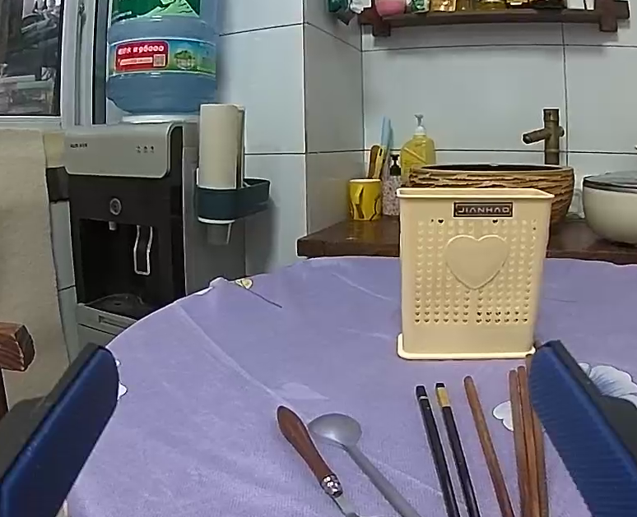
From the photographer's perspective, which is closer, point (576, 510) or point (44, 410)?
point (44, 410)

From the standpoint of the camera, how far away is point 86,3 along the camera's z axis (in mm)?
1053

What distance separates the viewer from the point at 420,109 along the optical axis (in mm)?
1370

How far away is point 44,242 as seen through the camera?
1019mm

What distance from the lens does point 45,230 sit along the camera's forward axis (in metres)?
1.016

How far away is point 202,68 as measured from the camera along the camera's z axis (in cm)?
101.7

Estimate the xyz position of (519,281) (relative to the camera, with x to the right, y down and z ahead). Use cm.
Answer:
(18.0, 2.4, 43.0)

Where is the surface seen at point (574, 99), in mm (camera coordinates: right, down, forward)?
(694, -415, 1194)

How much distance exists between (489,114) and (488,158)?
0.398 ft

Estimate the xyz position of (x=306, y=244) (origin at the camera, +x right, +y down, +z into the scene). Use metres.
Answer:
(-0.025, -0.030, 1.079)

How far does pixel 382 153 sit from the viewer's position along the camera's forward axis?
137.0cm

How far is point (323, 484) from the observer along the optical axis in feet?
0.912

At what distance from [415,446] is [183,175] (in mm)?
764

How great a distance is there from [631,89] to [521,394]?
115.9 cm

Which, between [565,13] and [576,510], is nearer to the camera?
[576,510]

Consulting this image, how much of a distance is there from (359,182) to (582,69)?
69.4 cm

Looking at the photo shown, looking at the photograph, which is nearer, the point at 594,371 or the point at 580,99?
the point at 594,371

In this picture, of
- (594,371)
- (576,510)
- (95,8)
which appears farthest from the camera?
(95,8)

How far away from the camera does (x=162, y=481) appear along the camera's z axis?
0.280 meters

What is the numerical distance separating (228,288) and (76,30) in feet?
2.756

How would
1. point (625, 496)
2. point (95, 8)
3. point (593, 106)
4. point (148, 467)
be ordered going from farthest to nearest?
1. point (593, 106)
2. point (95, 8)
3. point (148, 467)
4. point (625, 496)

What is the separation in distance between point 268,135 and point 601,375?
0.918 meters

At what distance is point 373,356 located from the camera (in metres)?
0.473
